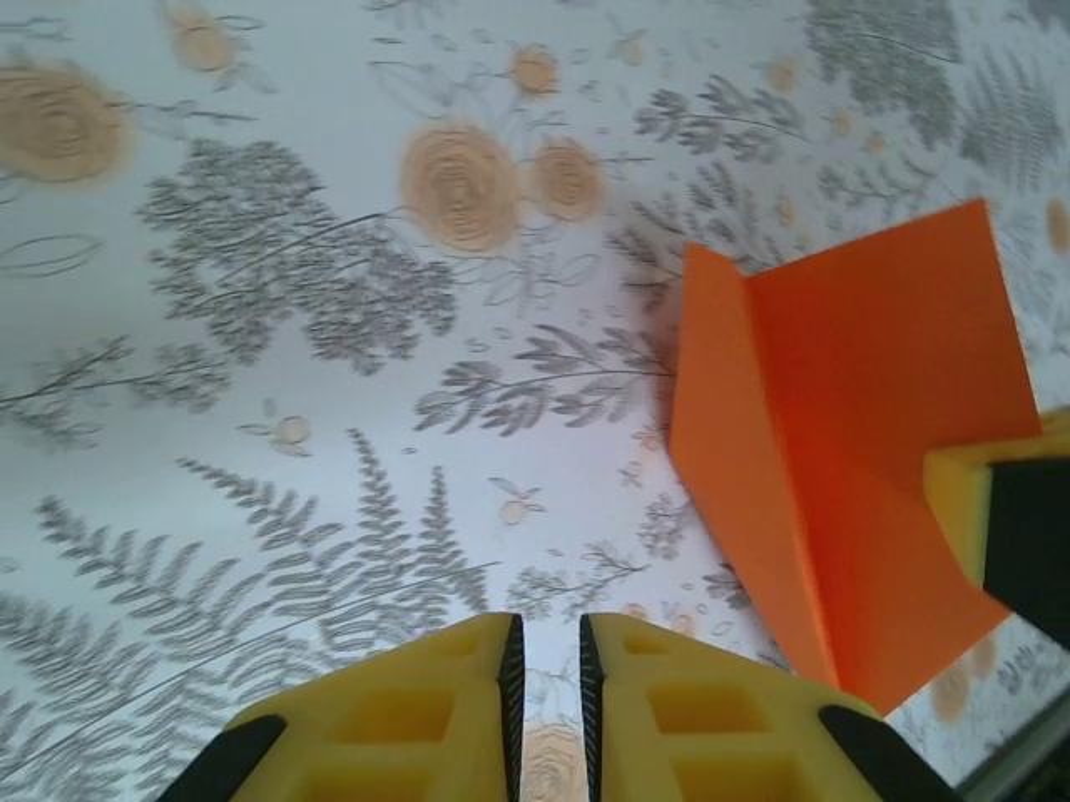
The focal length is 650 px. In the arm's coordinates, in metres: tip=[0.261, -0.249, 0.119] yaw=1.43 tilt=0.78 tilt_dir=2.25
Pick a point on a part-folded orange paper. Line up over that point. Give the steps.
Part-folded orange paper: at (841, 363)
Where the gripper would land: (342, 557)
Offset right in the picture ≈ 0.139 m
Offset up in the picture ≈ 0.055 m
Picture right, in the arm's axes = (cos(yaw), sin(yaw)) = (cos(1.43), sin(1.43)) = (0.140, 0.990)
Picture up, in the arm's axes = (-sin(yaw), cos(yaw)) = (-0.990, 0.140)
Move = offset right × picture right + offset up × picture up = 0.139 × (0.140, 0.990) + 0.055 × (-0.990, 0.140) = (-0.035, 0.145) m
Goal = tip + move = (0.261, -0.249) + (-0.035, 0.145) = (0.226, -0.104) m
Length of the move = √((-0.035)² + 0.145²) = 0.149 m
Already lined up (within 0.02 m)? 0.149 ≥ 0.02, so no
